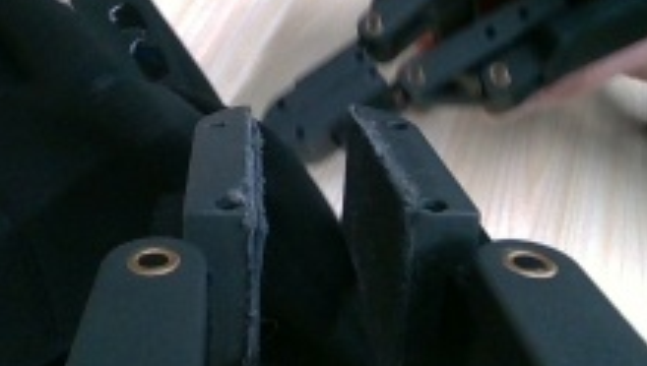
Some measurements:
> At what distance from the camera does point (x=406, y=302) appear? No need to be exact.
Approximately 8 cm
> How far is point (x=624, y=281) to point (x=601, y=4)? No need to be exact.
Approximately 14 cm
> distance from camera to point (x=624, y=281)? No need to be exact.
Approximately 27 cm
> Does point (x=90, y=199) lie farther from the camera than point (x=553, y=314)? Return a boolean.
True
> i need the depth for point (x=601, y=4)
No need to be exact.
Approximately 17 cm
